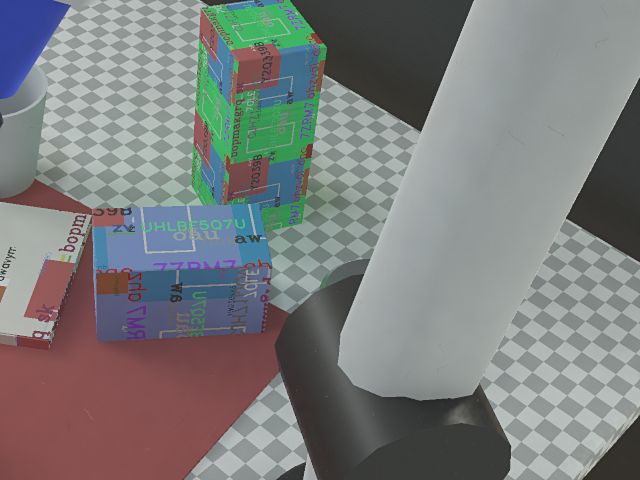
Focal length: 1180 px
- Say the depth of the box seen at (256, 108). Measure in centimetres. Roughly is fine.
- The z-distance from the camera to the box seen at (256, 108) is 89 centimetres.
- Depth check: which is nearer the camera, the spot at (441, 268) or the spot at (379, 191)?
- Depth-wise, of the spot at (441, 268) and the spot at (379, 191), the nearer is the spot at (441, 268).
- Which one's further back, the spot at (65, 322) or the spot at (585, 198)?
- For the spot at (65, 322) versus the spot at (585, 198), the deeper object is the spot at (585, 198).
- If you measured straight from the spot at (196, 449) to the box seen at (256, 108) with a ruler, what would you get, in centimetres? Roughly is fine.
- The distance of the spot at (196, 449) from the box seen at (256, 108) is about 26 centimetres.
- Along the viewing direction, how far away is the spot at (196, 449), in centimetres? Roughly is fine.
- The spot at (196, 449) has a depth from the camera of 81 centimetres.
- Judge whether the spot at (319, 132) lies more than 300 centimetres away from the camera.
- no
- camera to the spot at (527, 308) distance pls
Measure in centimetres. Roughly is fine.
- In this image, the depth of the spot at (527, 308) is roughly 95 centimetres.
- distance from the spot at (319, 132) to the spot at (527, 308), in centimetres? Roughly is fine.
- The segment joining the spot at (319, 132) and the spot at (527, 308) has a length of 27 centimetres.
